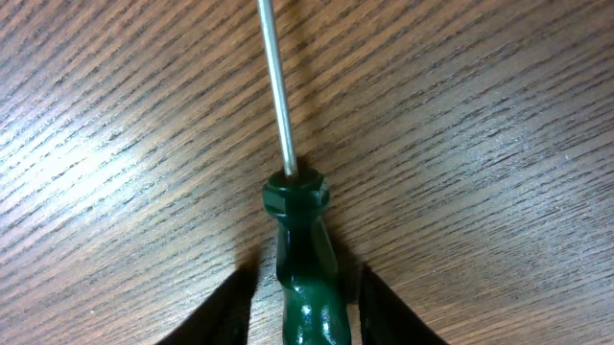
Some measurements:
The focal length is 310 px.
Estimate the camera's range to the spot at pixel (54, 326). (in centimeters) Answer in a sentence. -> Seen from the camera, the spot at pixel (54, 326) lies at a depth of 10.4 cm.
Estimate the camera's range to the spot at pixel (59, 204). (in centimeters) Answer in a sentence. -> Seen from the camera, the spot at pixel (59, 204) lies at a depth of 8.5 cm.
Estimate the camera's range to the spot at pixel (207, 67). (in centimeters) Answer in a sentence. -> Seen from the camera, the spot at pixel (207, 67) lies at a depth of 7.0 cm.
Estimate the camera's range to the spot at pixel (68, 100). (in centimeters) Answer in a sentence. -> Seen from the camera, the spot at pixel (68, 100) lies at a depth of 7.3 cm.
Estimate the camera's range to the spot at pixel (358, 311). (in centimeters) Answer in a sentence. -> Seen from the camera, the spot at pixel (358, 311) lies at a depth of 10.0 cm.
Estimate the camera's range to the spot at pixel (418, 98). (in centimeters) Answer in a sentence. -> Seen from the camera, the spot at pixel (418, 98) lies at a depth of 7.3 cm.
